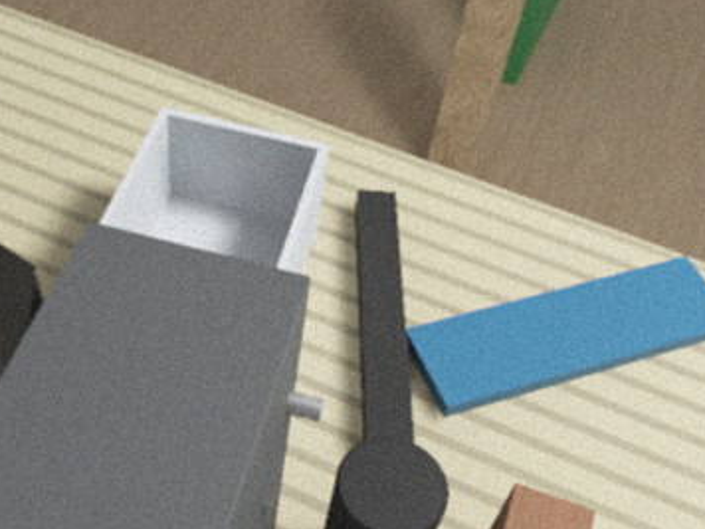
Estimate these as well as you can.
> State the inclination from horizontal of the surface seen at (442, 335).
approximately 0°
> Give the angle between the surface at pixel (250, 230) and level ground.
approximately 0°
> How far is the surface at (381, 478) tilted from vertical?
approximately 90°
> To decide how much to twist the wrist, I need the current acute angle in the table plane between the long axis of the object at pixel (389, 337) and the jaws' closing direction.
approximately 87°
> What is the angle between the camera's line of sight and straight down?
approximately 42°
